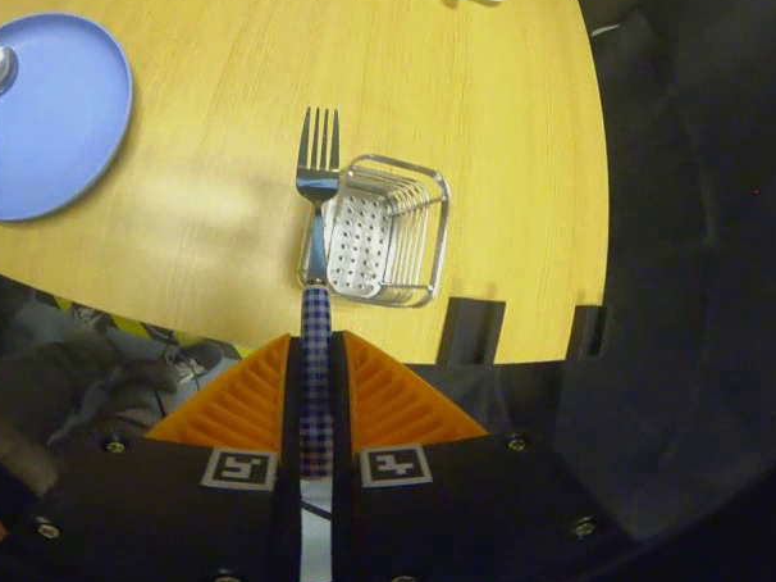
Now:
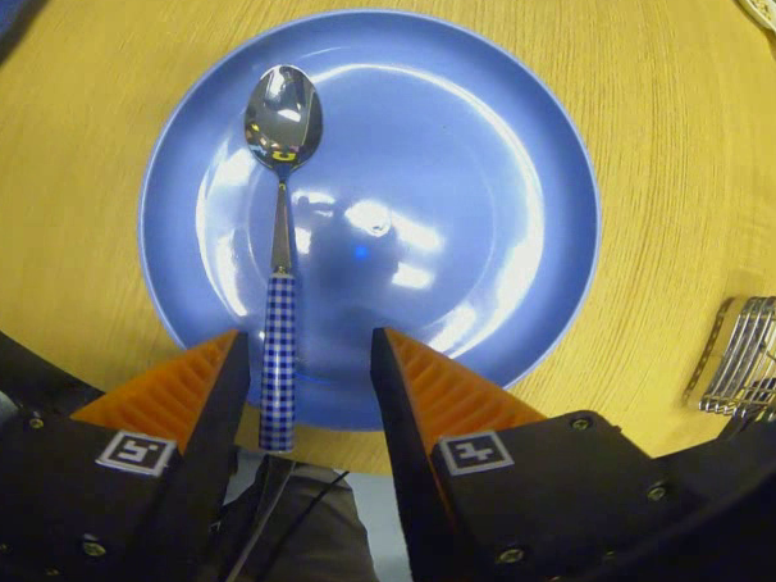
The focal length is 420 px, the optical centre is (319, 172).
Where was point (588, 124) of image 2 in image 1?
[164, 64]
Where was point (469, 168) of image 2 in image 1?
[75, 92]
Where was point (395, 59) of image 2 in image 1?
[49, 40]
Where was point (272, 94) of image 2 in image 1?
out of view
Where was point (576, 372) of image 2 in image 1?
[152, 223]
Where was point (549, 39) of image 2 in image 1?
[154, 17]
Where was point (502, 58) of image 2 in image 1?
[94, 31]
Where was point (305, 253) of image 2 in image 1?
out of view
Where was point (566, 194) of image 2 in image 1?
[120, 100]
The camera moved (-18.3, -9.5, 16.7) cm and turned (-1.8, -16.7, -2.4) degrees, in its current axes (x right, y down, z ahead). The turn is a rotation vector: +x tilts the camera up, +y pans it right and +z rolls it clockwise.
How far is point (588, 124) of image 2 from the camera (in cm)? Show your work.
Match in image 1: (164, 64)
Lens distortion: too large to triangulate
Depth by eye ≈ 20.4 cm
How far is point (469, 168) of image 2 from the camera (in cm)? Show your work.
Match in image 1: (75, 92)
Lens distortion: too large to triangulate
Depth by eye ≈ 19.6 cm
